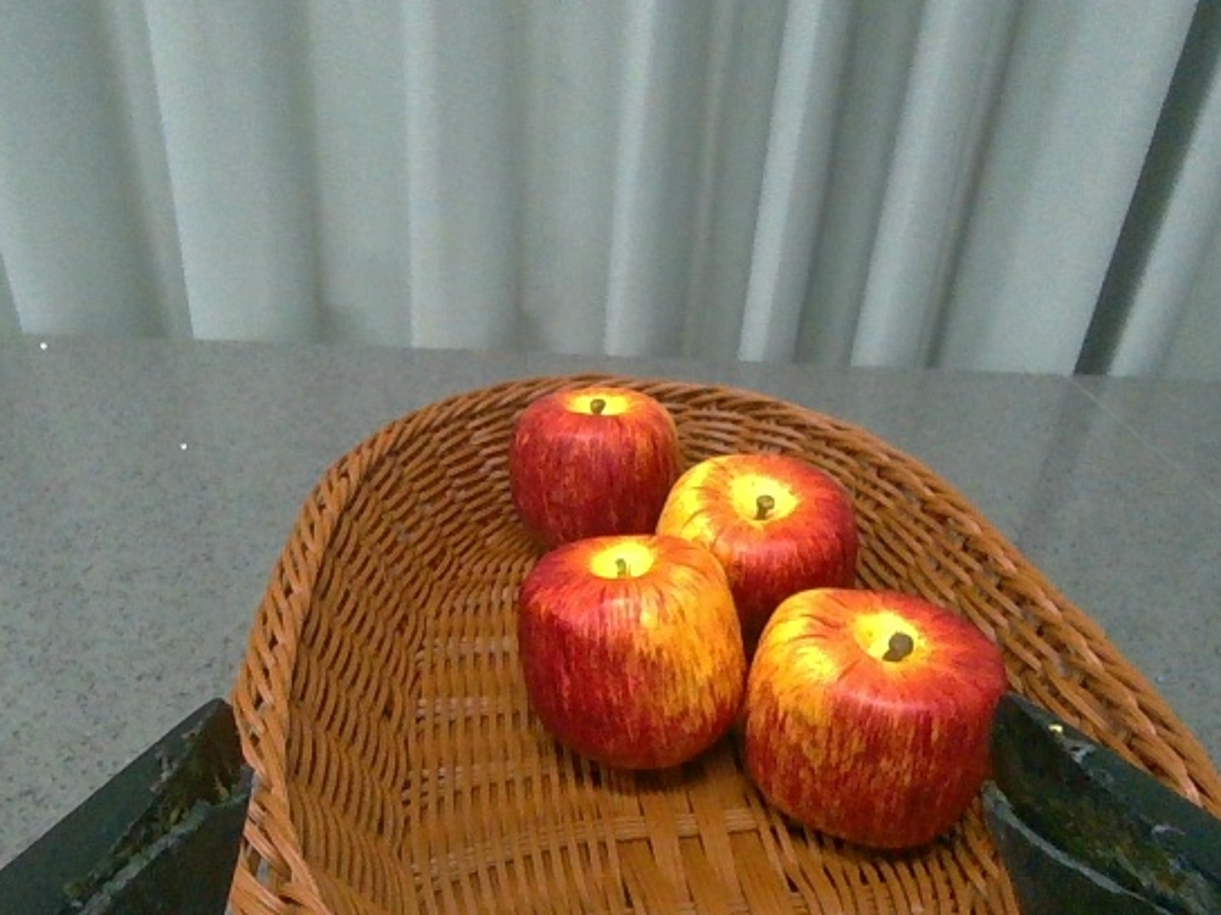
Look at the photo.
(1) is the basket at pixel (452, 880) down or up from the apple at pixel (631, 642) in the photo? one word answer
Solution: Down
(2) Does the apple have a width larger than 100 mm? (yes/no)
Solution: No
